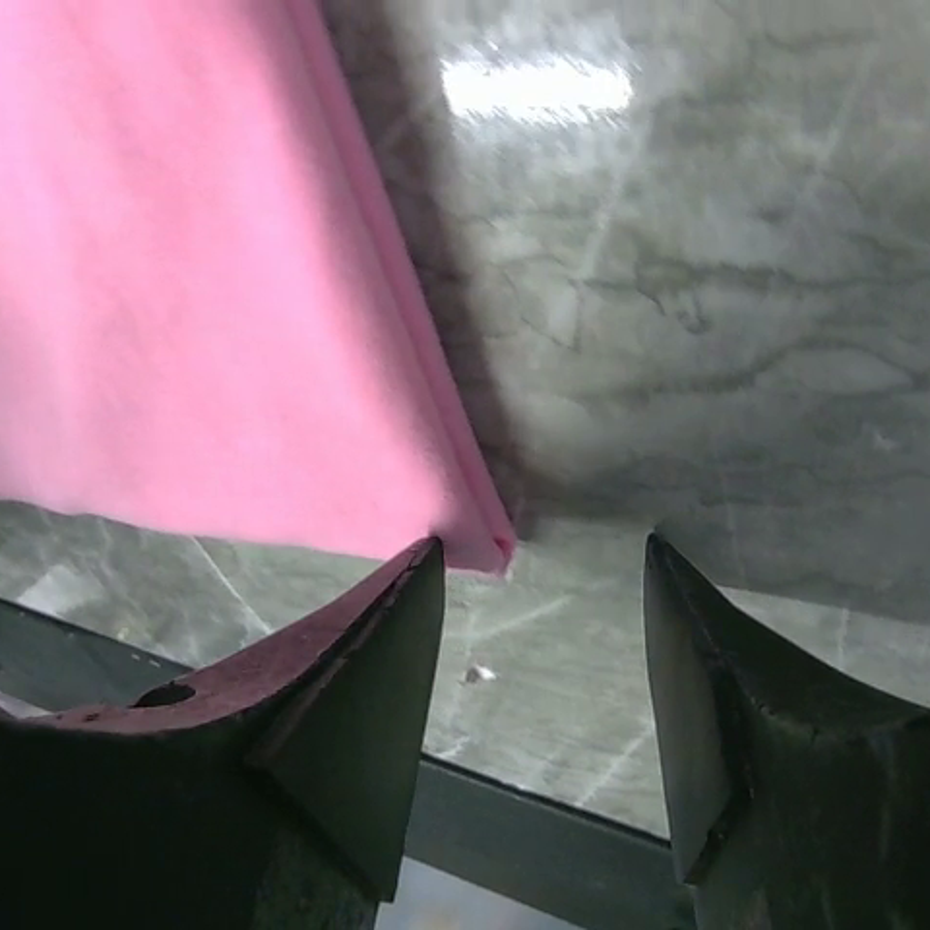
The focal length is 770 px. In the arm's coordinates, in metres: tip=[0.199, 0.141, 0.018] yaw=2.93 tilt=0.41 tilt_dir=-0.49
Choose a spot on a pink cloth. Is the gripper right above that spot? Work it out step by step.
Pink cloth: at (185, 334)
Going straight down, the gripper lands at: (558, 525)
Error right in the image ≈ -0.070 m
Error up in the image ≈ 0.036 m
Image right, in the arm's axes = (cos(yaw), sin(yaw)) = (cos(2.93), sin(2.93)) = (-0.978, 0.210)
Image up, in the arm's axes = (-sin(yaw), cos(yaw)) = (-0.210, -0.978)
Move = error right × image right + error up × image up = -0.070 × (-0.978, 0.210) + 0.036 × (-0.210, -0.978) = (0.061, -0.050) m
New position = tip + move = (0.199, 0.141) + (0.061, -0.050) = (0.260, 0.091) m
Length of the move = √(0.061² + (-0.050)²) = 0.079 m
Lined up (within 0.02 m)? 0.079 ≥ 0.02, so no
